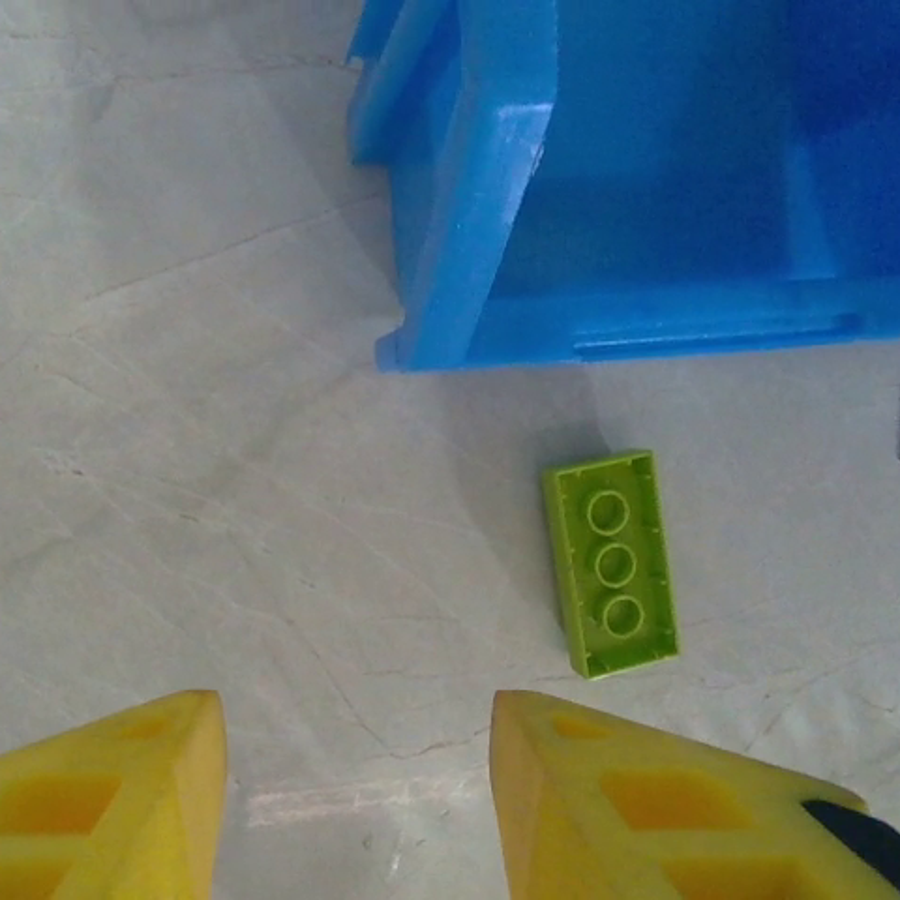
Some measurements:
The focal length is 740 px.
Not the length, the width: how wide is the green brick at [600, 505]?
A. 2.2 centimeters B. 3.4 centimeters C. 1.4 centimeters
B. 3.4 centimeters
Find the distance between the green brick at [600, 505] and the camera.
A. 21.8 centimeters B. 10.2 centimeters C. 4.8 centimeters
A. 21.8 centimeters
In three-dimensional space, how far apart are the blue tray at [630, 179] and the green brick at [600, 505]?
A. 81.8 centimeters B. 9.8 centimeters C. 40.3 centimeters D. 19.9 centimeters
B. 9.8 centimeters
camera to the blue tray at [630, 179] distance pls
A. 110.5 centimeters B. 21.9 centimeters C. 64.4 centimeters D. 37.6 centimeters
B. 21.9 centimeters
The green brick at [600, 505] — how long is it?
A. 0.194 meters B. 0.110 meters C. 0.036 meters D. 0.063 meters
D. 0.063 meters
